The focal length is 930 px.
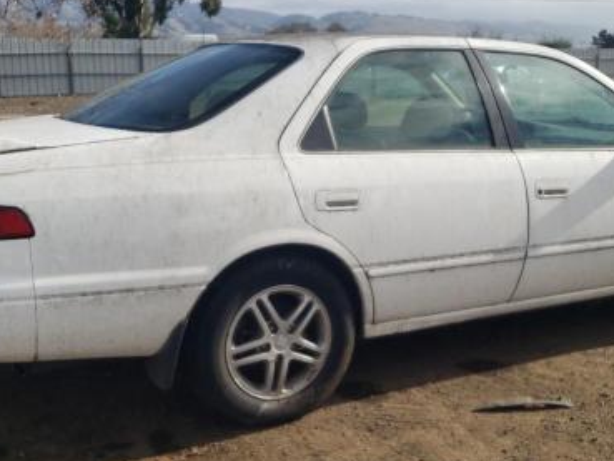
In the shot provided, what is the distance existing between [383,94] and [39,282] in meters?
1.73

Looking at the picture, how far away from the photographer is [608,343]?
16.5ft

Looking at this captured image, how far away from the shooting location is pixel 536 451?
3.72 meters

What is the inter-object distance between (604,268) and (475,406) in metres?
1.07

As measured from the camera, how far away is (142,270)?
3507 millimetres

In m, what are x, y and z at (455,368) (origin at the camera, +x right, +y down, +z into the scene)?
(0.75, 0.70, 4.68)

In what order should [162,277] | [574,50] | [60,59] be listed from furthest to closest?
[574,50]
[60,59]
[162,277]

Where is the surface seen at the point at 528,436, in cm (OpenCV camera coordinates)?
(94, 87, 387)

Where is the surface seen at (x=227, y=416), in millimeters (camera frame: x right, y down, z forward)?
(-328, 768, 3836)

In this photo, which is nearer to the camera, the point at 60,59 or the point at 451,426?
the point at 451,426

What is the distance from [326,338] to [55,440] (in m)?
1.20

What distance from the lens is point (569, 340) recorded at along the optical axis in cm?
508

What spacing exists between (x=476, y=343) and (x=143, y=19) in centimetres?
4034

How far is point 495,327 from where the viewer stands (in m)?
5.32

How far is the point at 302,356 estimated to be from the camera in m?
3.93

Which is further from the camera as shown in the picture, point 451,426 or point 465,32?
point 465,32

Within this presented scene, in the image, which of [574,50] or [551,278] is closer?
[551,278]

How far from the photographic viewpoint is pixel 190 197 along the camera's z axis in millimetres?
3575

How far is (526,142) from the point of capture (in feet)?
14.5

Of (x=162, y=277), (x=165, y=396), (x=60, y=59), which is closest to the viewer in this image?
(x=162, y=277)

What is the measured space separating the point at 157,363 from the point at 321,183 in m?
0.98

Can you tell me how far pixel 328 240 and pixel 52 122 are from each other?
55.5 inches

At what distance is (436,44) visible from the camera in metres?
4.44
